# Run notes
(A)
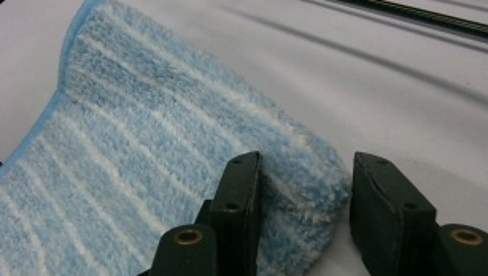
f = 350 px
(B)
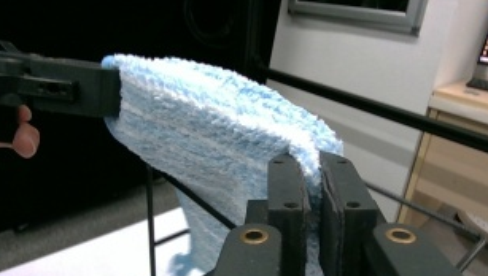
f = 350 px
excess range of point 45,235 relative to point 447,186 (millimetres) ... 189
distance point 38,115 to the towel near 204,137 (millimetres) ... 1368
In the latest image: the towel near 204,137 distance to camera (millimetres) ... 143
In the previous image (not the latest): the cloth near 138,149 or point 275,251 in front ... point 275,251
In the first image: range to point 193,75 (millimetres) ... 143
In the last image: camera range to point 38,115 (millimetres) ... 1311
